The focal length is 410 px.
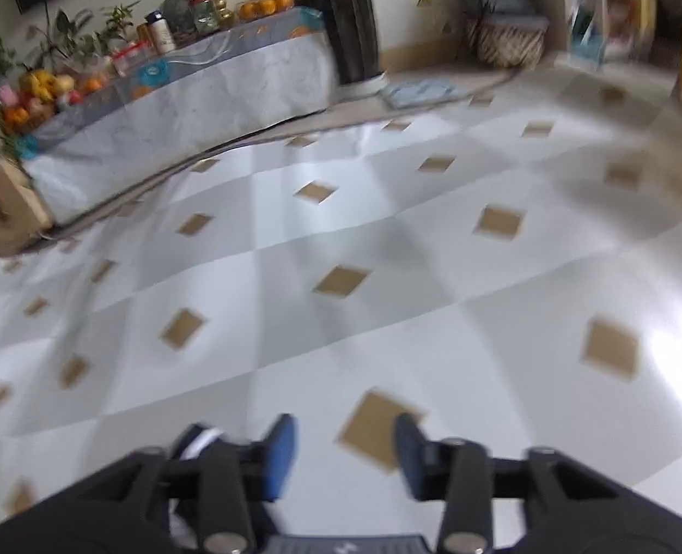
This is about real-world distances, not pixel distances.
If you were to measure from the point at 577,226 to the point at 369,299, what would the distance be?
8.54 inches

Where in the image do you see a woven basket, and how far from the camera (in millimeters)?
(505, 41), 1362 millimeters

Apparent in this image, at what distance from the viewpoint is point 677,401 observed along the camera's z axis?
0.192 metres

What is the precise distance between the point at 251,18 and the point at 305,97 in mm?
376

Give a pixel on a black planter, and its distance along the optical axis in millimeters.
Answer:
(355,30), 1296 millimeters

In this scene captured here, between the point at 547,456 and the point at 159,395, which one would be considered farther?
the point at 159,395

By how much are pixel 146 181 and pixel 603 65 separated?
205.2 cm

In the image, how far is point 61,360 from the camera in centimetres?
42.8

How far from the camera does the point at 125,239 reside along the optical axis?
0.584 metres

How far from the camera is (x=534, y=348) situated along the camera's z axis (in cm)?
25.2

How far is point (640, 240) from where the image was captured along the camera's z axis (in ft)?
1.012

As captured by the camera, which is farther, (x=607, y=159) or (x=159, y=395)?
(x=607, y=159)

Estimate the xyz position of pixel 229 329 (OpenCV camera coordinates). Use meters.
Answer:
(-0.109, 0.049, 0.382)

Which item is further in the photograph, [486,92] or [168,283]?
[486,92]

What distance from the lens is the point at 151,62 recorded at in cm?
117.0

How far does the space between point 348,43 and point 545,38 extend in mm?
891

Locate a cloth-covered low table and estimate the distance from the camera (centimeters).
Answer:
(184, 112), 130.2 centimeters

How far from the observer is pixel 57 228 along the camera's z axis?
134.9cm

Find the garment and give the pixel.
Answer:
(198, 442)

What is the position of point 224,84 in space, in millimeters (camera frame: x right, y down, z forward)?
(-407, -691, 1282)

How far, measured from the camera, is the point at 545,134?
51.0 centimetres
